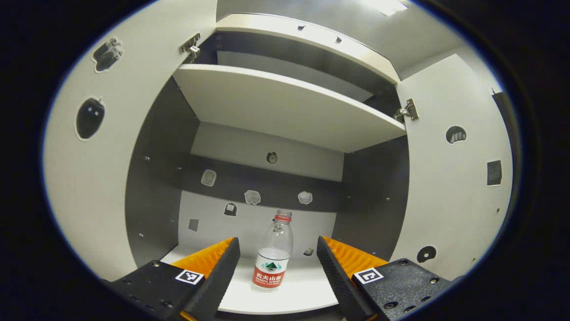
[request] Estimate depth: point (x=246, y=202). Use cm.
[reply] approximately 41.8 cm
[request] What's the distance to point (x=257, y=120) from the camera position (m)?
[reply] approximately 0.363 m
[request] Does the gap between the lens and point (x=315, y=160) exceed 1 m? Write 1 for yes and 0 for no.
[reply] 0
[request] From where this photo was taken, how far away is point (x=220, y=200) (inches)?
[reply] approximately 15.7 in
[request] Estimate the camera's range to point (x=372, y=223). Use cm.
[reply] approximately 32.4 cm
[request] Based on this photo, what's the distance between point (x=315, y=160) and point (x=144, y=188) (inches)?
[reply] approximately 17.8 in
